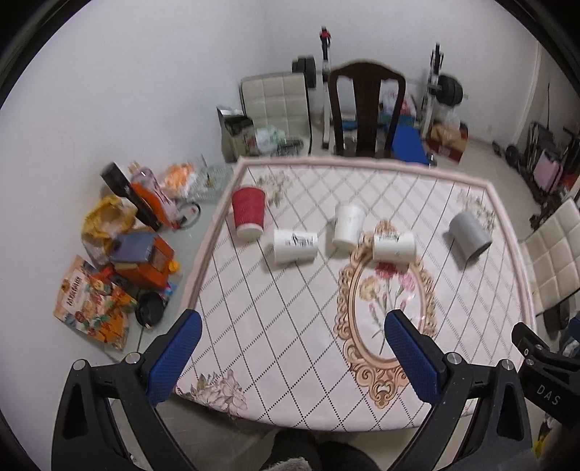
In the actual world, the patterned table at column 290, row 319 is how far from the grey cup at column 469, row 234 (centimetres)?

approximately 44 cm

How far is the dark wooden chair at column 366, row 109 beyond point column 152, row 333 as seen from the camera (centimetres)?

approximately 56 cm

Which is closer: the red cup at column 247, row 212, the patterned table at column 290, row 319?

the patterned table

Report the depth value at the grey cup at column 469, row 234. Use centimetres.

approximately 39 cm

What depth does the camera see point column 289, row 357 at (centimetres)?

approximately 38 cm

I want to know how far point column 279, row 348 is from the camera. Use centimetres.

approximately 39 cm

